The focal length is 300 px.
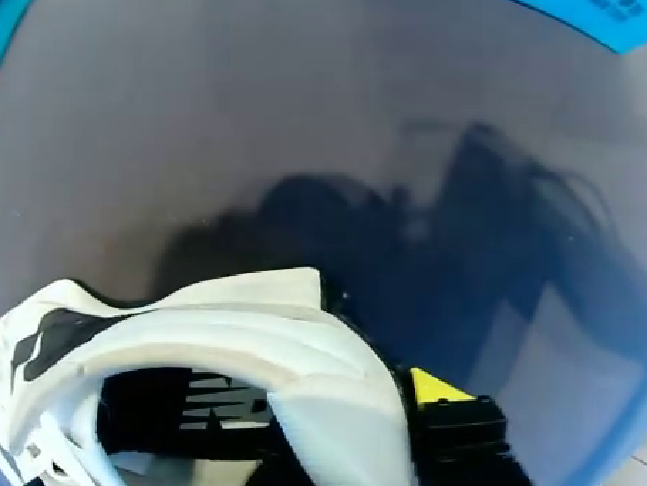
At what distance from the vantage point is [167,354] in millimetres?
73

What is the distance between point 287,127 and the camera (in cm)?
15.0

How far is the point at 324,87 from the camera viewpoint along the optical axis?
15.1 centimetres

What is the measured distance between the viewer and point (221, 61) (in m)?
0.15

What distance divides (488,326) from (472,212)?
7.2cm

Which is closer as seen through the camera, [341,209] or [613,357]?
[341,209]

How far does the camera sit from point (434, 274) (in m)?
0.16

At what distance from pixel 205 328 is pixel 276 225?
0.08m

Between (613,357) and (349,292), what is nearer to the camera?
(349,292)

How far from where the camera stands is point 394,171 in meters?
0.15

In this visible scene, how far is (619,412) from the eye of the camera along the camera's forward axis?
0.18 meters

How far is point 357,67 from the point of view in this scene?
153mm

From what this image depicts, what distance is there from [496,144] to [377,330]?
13.8cm

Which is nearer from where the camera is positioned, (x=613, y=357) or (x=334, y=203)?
(x=334, y=203)

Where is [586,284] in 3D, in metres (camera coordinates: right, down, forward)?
(0.207, 0.032, 0.169)

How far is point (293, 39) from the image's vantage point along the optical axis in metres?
0.15

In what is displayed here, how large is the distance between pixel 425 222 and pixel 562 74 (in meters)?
0.20

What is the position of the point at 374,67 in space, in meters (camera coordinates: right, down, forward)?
(0.025, -0.104, 0.154)

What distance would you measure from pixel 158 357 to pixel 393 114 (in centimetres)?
15.8

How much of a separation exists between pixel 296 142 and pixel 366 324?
10.2 centimetres

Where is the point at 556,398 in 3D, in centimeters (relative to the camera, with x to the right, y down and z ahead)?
(18.7, 13.1, 16.7)
